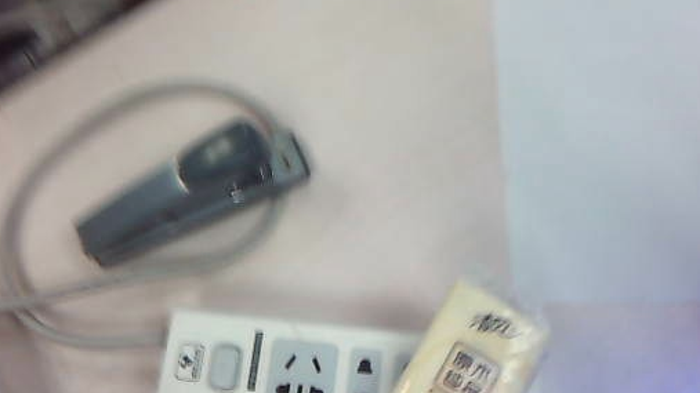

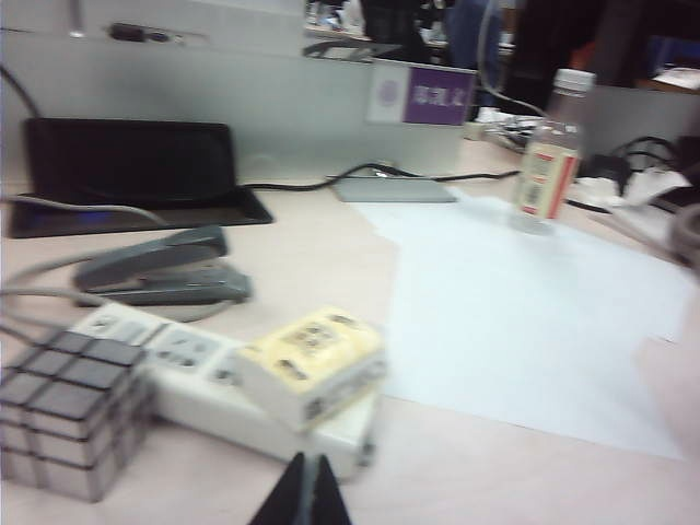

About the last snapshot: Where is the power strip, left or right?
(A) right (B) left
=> B
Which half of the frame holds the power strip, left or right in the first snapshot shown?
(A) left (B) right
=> A
